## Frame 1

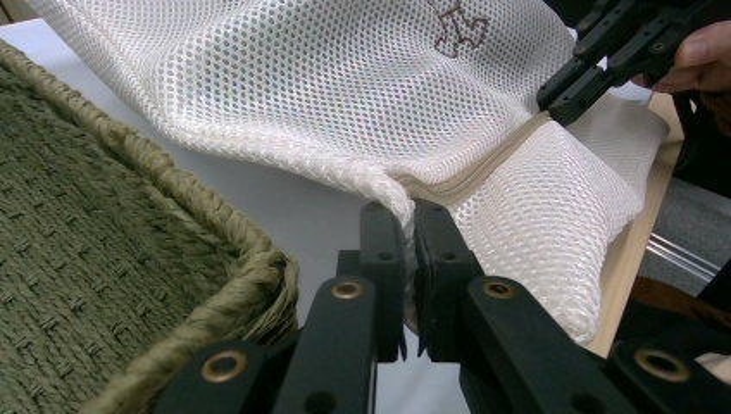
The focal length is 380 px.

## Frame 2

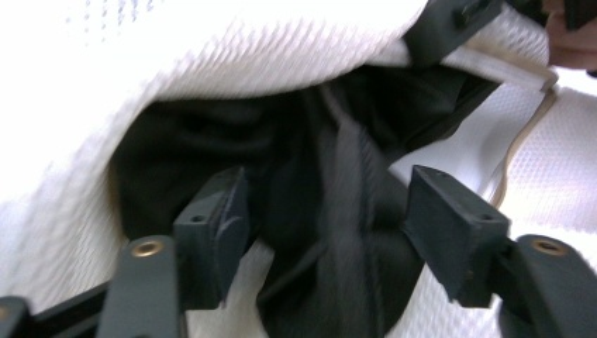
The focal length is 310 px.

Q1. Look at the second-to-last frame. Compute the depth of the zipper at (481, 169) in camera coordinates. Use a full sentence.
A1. The z-distance from the camera to the zipper at (481, 169) is 19.6 cm.

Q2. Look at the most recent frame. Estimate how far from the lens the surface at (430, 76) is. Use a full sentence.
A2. The camera is separated from the surface at (430, 76) by 14.8 cm.

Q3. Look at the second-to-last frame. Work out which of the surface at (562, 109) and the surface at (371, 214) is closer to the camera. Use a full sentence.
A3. Of the two, the surface at (562, 109) and the surface at (371, 214), the one nearest the camera is the surface at (371, 214).

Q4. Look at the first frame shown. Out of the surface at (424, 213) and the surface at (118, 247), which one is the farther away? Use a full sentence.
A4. For the surface at (424, 213) versus the surface at (118, 247), the deeper object is the surface at (118, 247).

